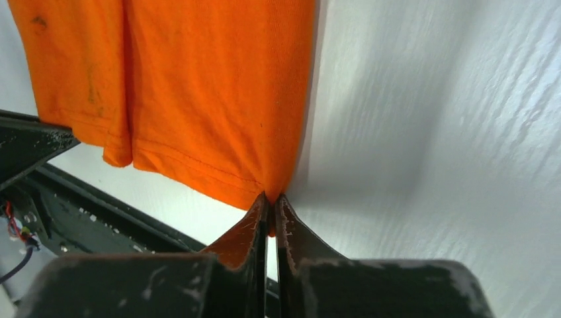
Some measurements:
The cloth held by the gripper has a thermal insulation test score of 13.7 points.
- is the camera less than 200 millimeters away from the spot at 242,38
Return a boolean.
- True
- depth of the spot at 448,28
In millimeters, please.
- 89 millimeters.
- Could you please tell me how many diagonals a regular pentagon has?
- A regular pentagon has five diagonals.
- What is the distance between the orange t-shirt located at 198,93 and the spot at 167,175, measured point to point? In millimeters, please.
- 63 millimeters.
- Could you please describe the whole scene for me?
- A piece of orange fabric with stitched hems lies on a smooth, pale surface, and its corner is held between the dark tips of a gripper. On the left, other dark mechanical parts reach in near the fabric, with some thin wires at the edge of the view.
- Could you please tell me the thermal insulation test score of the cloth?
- The cloth's thermal insulation test score is 13.7 points.
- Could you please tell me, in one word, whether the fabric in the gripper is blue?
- Orange.
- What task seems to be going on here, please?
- The gripper seems to be grasping the cloth by a corner, perhaps to fold or move it.
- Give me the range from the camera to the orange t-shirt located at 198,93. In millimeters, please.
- 143 millimeters.
